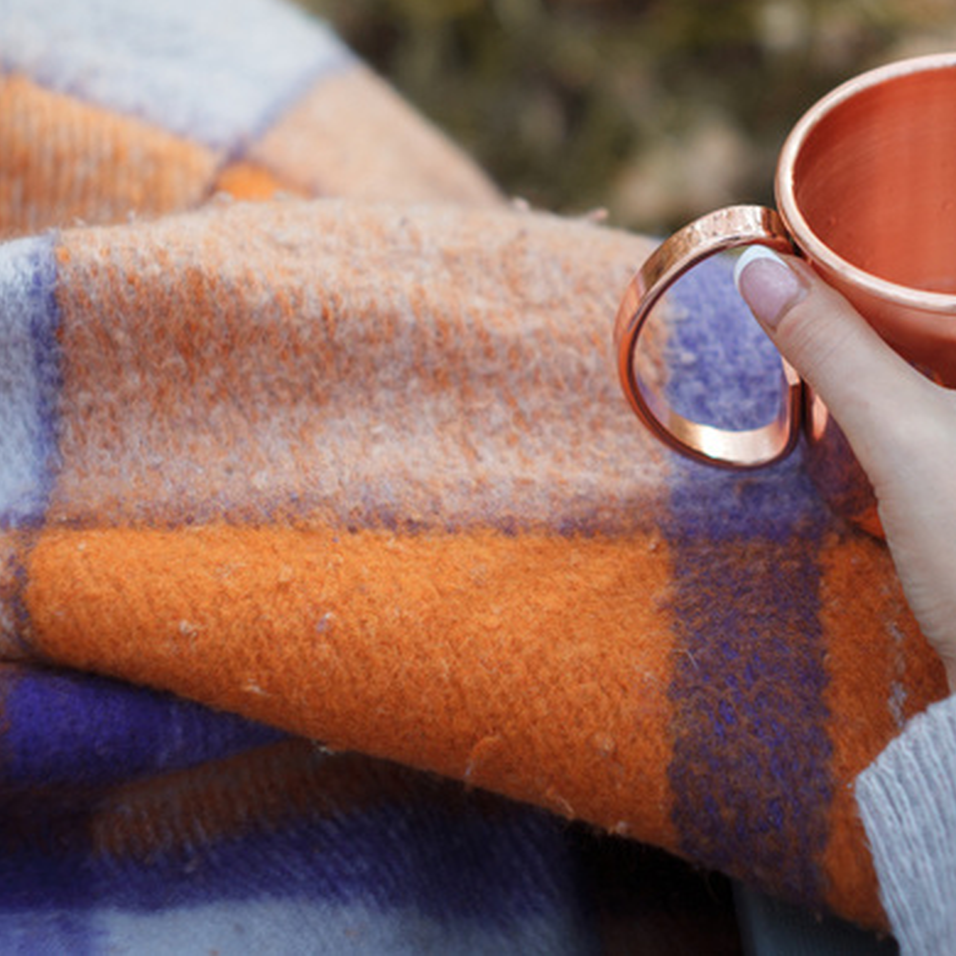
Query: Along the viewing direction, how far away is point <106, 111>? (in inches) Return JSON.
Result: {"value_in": 22.7}
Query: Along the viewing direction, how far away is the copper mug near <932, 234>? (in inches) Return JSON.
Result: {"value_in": 20.0}
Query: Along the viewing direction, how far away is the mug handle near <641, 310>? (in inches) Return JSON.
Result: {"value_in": 17.3}
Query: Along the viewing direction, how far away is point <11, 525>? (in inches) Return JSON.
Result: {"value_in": 18.9}
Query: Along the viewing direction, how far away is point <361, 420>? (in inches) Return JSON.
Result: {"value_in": 19.8}
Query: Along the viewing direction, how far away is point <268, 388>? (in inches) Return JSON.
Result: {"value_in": 19.7}
